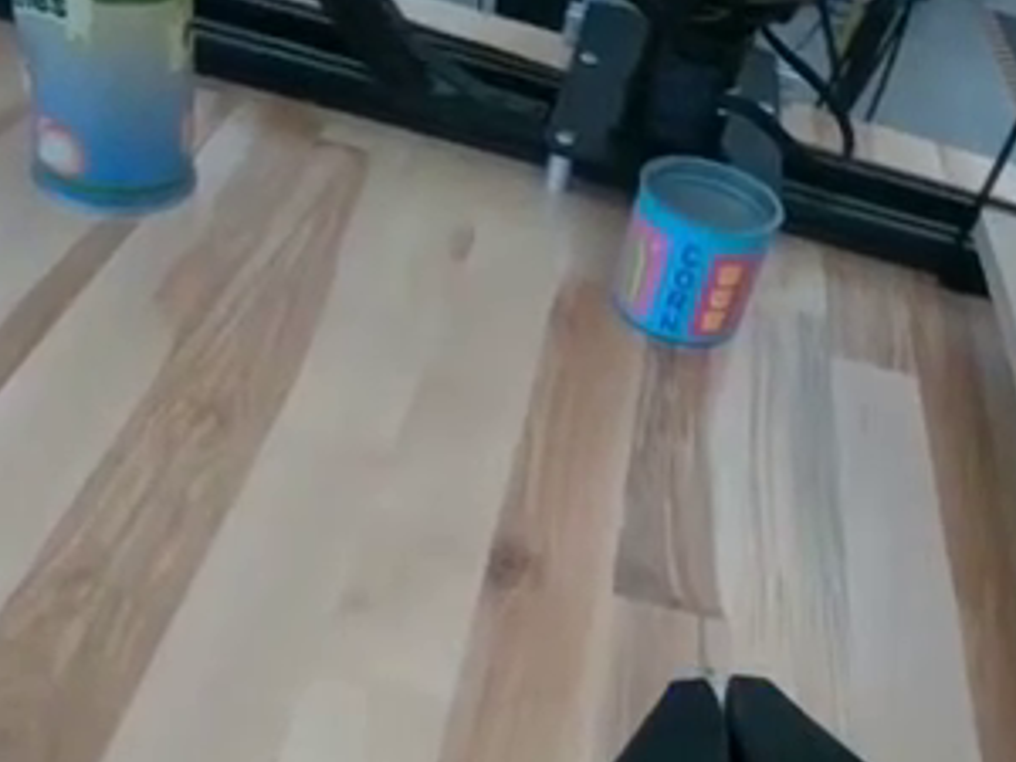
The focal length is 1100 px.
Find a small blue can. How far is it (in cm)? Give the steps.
Location: (709, 211)
Endpoints: (674, 343), (720, 162)
Apparent size = sqrt((720 - 674)^2 + (343 - 162)^2) = 187 px
True size ≈ 8.6 cm
Distance = focal length * true size / apparent size = 1100 * 8.6 / 187 = 50.6 cm
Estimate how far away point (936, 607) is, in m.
0.427
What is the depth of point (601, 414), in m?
0.461
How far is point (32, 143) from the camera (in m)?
0.469
